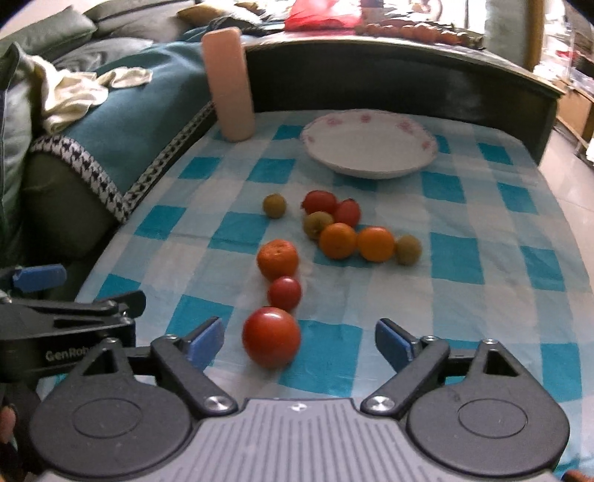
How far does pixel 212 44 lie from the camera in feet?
0.931

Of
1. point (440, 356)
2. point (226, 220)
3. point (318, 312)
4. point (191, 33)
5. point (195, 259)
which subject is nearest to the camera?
point (440, 356)

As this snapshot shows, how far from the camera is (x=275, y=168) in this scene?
14.01 inches

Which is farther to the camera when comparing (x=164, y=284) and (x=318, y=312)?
(x=164, y=284)

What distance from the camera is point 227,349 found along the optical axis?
8.15 inches

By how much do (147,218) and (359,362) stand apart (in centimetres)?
29.9

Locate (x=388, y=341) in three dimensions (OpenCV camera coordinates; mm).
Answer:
(39, 36, 111)

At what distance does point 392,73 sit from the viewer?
0.358 m

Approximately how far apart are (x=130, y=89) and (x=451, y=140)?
494 mm

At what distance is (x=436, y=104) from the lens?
376 millimetres

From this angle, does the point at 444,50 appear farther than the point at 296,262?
Yes

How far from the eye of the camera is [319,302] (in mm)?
226

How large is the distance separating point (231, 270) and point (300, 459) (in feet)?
0.744

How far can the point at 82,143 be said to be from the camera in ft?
0.754

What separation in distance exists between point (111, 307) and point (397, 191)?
30.0 cm

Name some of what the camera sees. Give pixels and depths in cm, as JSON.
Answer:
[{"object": "big tomato", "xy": [271, 336], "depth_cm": 17.6}]

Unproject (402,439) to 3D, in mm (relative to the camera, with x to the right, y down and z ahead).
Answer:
(21, 36, 43)

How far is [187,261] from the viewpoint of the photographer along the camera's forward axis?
268mm
